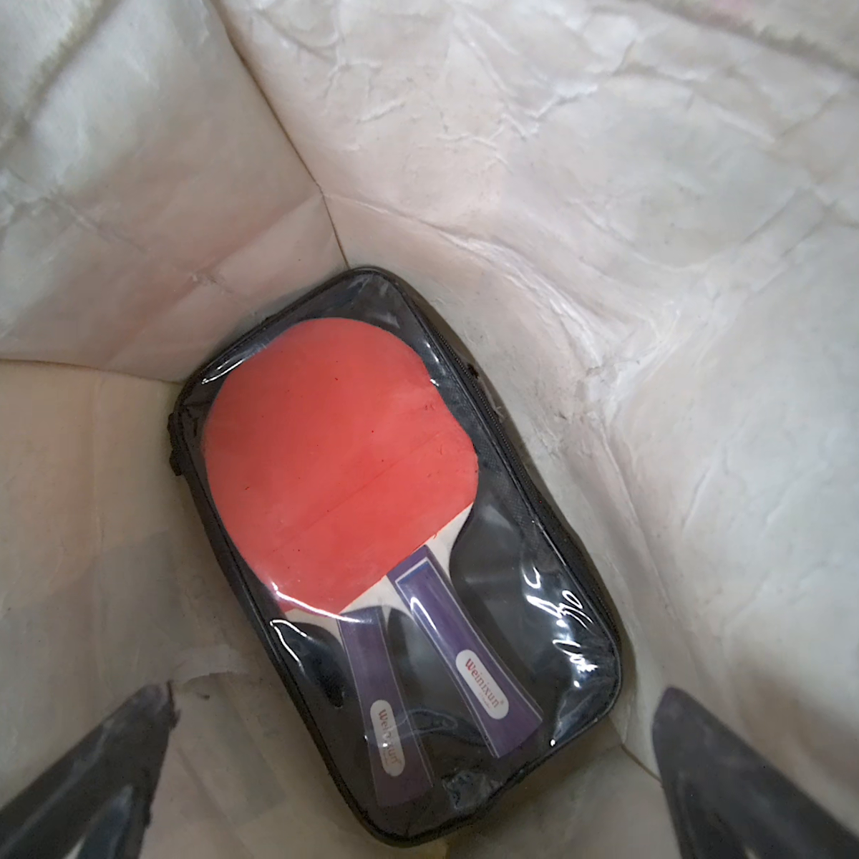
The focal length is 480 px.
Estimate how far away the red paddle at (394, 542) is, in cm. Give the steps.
Real span ≈ 12.4 cm
Edges: (285, 606), (475, 496)
Apparent span = sqrt((475 - 285)^2 + (606 - 496)^2) = 220 px
Distance from the camera = focal length * real span / apparent span = 480 * 12.4 / 220 = 27.1 cm
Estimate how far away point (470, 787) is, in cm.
25.0
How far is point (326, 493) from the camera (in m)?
0.28
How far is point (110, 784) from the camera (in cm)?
7.7
